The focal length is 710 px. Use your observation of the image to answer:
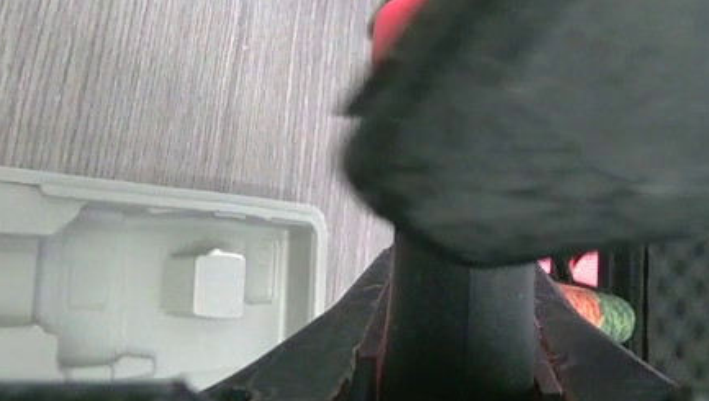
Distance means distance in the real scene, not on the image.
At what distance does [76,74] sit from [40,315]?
91 millimetres

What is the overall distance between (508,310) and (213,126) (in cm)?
26.9

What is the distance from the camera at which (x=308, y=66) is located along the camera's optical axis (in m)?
0.37

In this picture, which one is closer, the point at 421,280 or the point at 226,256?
the point at 421,280

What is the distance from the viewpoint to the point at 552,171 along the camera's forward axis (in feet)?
0.17

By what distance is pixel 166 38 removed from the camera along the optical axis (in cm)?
31.6

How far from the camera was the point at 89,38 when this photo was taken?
293 mm

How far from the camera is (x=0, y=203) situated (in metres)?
0.24

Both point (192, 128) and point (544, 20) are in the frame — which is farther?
point (192, 128)

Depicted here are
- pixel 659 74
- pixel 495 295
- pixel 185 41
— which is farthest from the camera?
pixel 185 41

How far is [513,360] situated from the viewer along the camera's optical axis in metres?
0.08

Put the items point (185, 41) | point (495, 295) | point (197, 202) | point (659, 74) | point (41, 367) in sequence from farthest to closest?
point (185, 41), point (197, 202), point (41, 367), point (495, 295), point (659, 74)

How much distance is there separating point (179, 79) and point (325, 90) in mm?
87

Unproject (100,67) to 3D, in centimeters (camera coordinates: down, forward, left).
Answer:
(-5.2, 29.6, 9.8)

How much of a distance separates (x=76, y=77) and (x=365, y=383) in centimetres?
23.7

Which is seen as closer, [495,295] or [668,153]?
[668,153]

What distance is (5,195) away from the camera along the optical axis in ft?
0.81

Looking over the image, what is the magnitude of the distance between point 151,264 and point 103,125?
58 mm

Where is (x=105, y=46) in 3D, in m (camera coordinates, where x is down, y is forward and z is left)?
(-0.061, 0.297, 0.096)

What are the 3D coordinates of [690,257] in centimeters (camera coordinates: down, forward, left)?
(5.1, 58.1, -29.2)

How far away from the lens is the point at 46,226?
25.5 centimetres

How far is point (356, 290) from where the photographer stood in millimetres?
116

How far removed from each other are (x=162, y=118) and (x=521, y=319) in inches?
10.18
